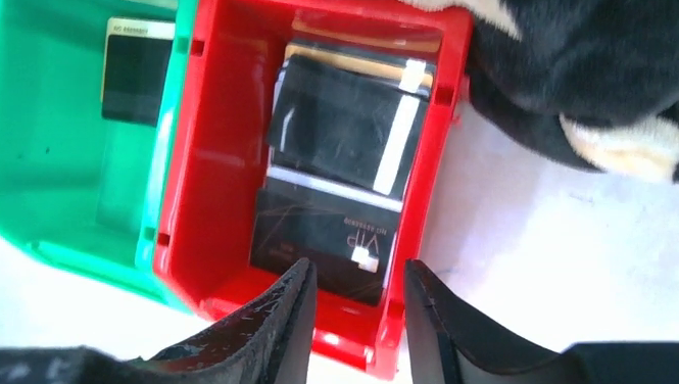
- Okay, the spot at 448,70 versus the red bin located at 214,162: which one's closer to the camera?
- Closer: the spot at 448,70
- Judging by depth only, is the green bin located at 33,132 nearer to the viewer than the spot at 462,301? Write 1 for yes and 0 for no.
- 0
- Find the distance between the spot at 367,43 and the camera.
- It's about 22.8cm away.
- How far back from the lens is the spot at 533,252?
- I'd estimate 23.6cm.
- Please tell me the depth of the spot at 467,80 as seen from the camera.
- I'd estimate 20.2cm.
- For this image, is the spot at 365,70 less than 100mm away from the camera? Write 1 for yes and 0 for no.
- 0
